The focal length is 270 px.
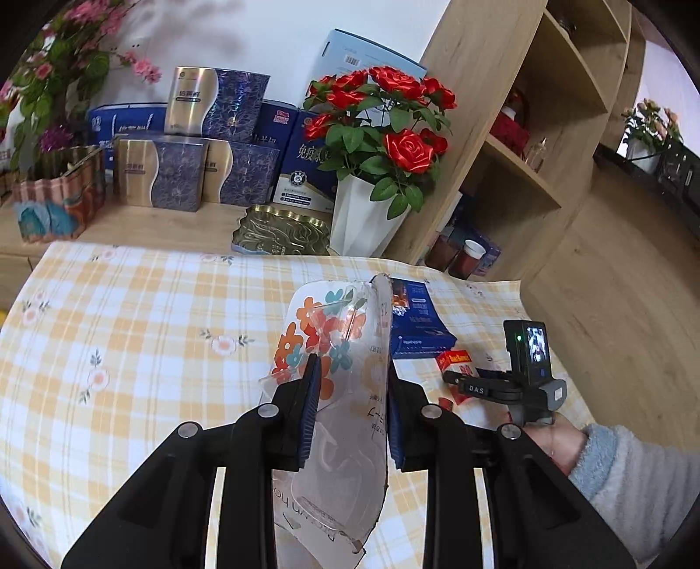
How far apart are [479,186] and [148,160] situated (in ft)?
3.386

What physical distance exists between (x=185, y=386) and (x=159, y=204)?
0.466 meters

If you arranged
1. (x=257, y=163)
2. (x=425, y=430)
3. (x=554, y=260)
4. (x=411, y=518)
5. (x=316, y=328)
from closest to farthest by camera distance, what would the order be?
(x=425, y=430) < (x=316, y=328) < (x=411, y=518) < (x=257, y=163) < (x=554, y=260)

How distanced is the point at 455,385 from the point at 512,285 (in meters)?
0.539

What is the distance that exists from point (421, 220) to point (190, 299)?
464 mm

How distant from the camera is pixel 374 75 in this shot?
1.146 ft

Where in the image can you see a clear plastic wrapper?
(333,315)

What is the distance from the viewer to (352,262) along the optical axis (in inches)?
21.08

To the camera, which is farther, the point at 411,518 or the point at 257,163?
the point at 257,163

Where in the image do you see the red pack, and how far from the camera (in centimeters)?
[453, 359], 39.5 centimeters

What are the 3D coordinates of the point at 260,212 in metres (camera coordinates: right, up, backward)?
(-0.213, 0.191, -0.616)

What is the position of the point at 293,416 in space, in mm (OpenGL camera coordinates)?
(-17, -39, -77)

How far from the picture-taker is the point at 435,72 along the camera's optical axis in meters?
0.499

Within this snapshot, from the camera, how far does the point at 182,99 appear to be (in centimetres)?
37.0

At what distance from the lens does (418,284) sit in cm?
49.6

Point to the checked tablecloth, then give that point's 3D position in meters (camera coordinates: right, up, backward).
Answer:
[131,328], at (-0.266, -0.047, -0.251)

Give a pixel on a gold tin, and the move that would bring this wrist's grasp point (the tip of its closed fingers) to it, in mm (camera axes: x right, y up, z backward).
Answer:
(280, 232), offset (-151, 165, -450)

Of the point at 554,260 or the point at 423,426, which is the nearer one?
the point at 423,426

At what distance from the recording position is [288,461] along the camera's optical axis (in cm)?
6.2

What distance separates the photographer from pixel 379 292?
0.482 ft

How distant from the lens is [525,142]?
0.599 m
